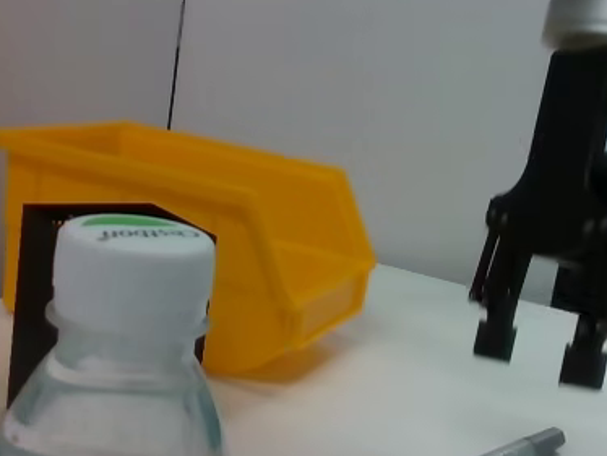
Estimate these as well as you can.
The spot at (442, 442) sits 0.553 metres from the camera.
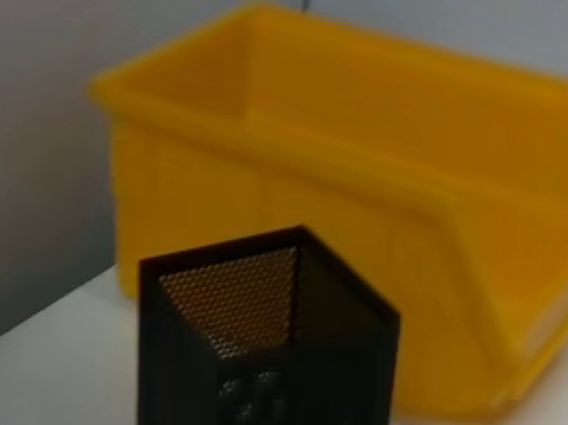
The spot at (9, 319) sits 0.696 metres from the camera.
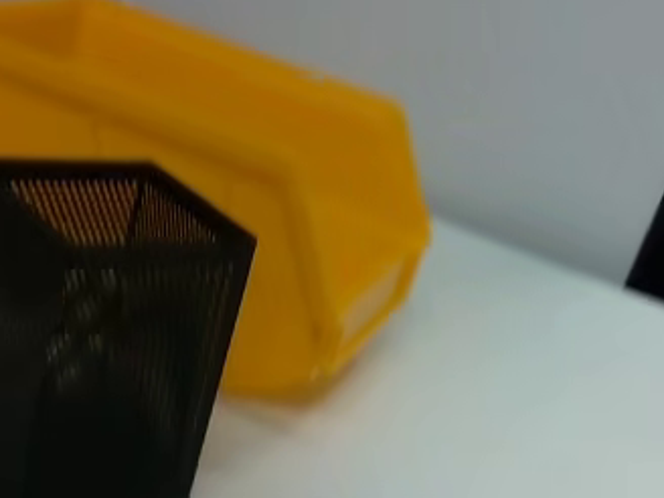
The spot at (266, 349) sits 0.508 metres from the camera.
